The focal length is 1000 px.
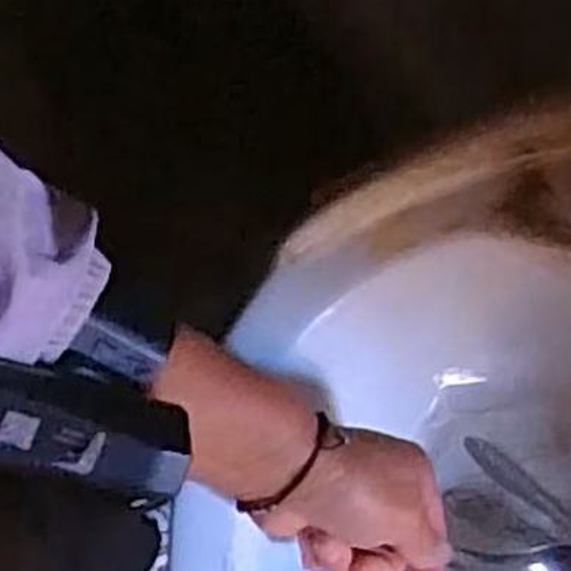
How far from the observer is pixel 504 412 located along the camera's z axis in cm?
55.5

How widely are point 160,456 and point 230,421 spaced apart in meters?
0.054

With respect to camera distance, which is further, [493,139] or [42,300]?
[493,139]

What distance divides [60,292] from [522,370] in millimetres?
283

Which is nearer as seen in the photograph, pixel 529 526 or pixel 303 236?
pixel 303 236

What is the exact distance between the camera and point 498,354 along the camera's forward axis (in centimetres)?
53.6

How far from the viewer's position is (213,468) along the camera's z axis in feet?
1.360

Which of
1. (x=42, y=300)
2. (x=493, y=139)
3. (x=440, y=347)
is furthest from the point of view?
(x=440, y=347)

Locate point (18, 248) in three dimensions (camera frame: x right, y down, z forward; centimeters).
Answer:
(-8.7, -1.2, 34.3)

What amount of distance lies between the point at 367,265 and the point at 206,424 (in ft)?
0.444

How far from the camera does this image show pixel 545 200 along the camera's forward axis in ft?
1.583

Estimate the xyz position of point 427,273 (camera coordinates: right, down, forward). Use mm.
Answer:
(72, -6, 501)

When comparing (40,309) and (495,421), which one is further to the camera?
(495,421)

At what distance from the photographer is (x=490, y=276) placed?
506 mm

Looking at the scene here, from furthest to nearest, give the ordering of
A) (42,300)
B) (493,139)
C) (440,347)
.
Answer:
(440,347), (493,139), (42,300)

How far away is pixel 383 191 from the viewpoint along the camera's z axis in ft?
1.606

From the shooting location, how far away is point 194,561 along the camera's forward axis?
0.465m

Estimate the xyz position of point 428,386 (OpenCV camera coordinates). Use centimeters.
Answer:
(7.9, 5.5, 54.2)

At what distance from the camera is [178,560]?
465 millimetres

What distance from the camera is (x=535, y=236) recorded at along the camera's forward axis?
48.4 centimetres

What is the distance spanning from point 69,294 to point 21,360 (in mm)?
27

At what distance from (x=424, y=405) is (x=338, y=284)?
9.8 cm

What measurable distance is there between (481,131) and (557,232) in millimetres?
62
